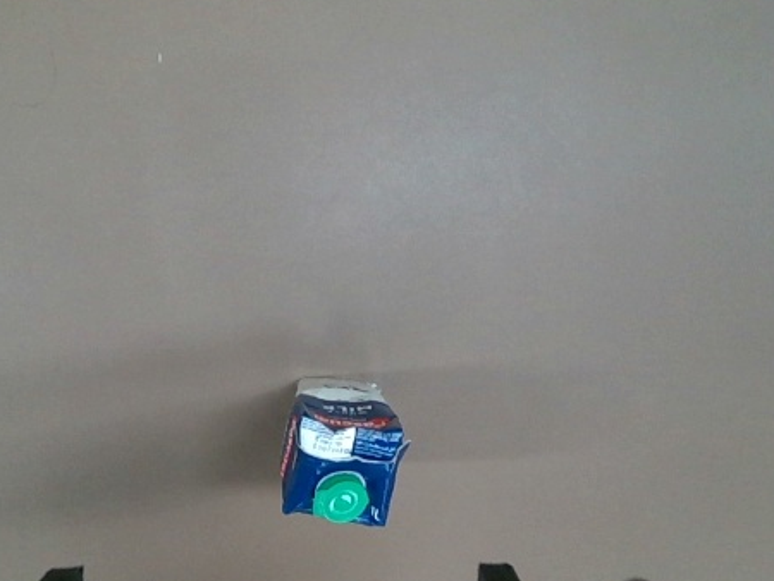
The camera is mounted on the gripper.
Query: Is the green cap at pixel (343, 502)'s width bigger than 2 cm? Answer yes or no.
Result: Yes.
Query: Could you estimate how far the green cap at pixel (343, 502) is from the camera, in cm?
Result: 41.1 cm.
